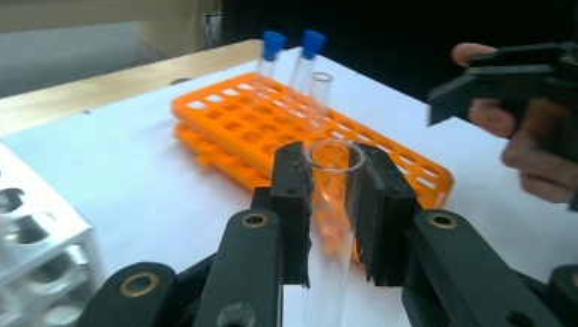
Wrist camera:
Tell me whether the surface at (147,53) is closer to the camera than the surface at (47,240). nope
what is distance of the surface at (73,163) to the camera 11.2 inches
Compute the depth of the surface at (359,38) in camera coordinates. 46.4 inches
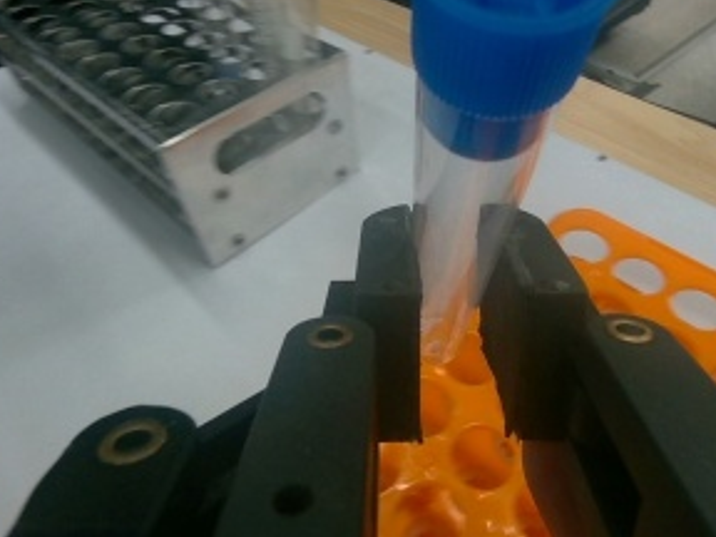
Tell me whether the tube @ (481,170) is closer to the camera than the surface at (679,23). yep
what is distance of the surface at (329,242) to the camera 11.1 inches
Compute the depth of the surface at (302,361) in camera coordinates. 2.7 inches
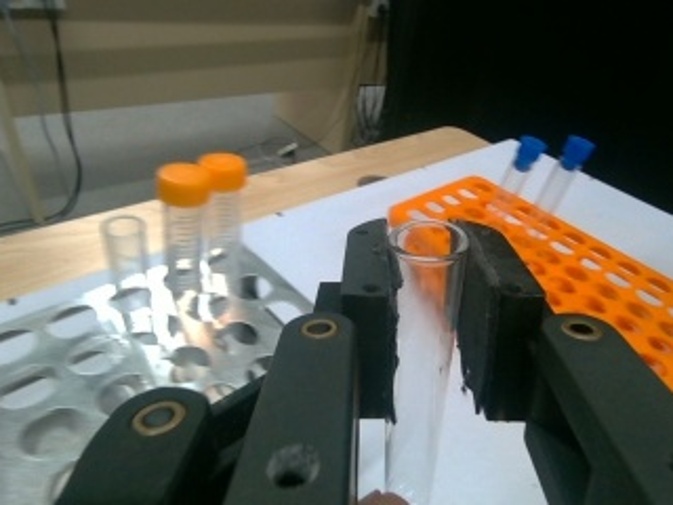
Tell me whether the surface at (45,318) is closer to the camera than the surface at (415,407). nope
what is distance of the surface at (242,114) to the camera 93.4 inches
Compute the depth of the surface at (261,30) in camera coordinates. 62.2 inches
